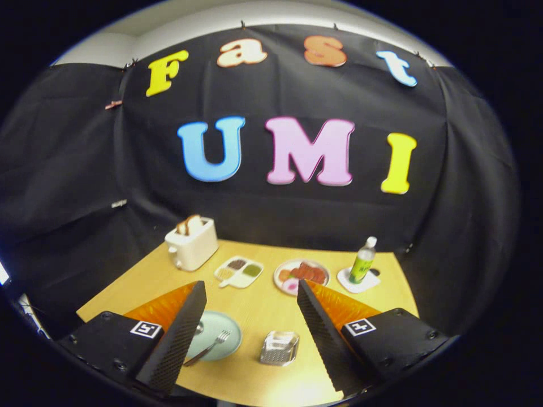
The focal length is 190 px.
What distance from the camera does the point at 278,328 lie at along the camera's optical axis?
404 mm

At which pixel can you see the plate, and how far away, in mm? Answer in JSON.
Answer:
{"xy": [215, 330], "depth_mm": 373}

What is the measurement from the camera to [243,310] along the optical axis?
0.473 m

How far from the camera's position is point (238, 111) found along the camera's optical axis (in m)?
0.690

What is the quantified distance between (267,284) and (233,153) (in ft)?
2.032

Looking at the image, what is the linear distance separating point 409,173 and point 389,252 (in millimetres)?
483

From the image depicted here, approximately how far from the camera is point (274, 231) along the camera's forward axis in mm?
876

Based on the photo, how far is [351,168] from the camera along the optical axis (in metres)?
0.713

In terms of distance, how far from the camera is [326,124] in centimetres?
65.9

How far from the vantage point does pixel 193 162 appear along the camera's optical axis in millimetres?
805

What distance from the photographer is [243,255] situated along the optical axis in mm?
800

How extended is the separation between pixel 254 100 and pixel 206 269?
2.724 feet

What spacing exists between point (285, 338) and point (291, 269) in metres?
0.379

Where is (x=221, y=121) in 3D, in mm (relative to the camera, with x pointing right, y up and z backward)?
(-209, 412, -715)

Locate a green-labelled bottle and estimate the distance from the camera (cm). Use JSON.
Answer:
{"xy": [362, 261], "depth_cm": 49.7}

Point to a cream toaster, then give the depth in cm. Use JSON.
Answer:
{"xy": [192, 244], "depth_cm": 62.5}

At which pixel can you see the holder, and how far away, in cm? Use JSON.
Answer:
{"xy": [279, 347], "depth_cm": 29.4}

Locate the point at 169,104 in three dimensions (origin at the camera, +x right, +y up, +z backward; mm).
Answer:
(-493, 585, -706)

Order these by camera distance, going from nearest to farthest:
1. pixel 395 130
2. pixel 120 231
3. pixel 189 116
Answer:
pixel 395 130
pixel 189 116
pixel 120 231

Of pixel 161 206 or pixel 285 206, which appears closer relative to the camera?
pixel 285 206

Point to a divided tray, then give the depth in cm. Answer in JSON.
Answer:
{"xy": [239, 271], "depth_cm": 65.2}
